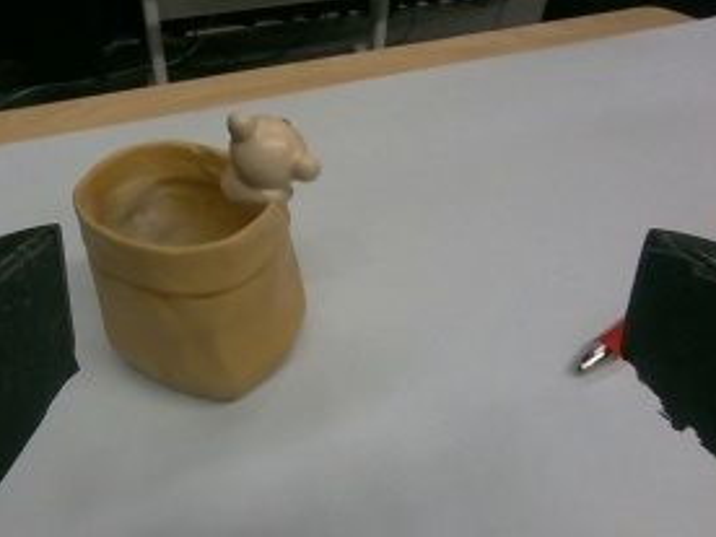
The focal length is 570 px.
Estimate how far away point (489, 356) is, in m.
0.244
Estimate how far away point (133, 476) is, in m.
0.201
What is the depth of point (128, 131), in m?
0.398
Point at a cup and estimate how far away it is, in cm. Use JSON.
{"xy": [190, 273], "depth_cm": 18.5}
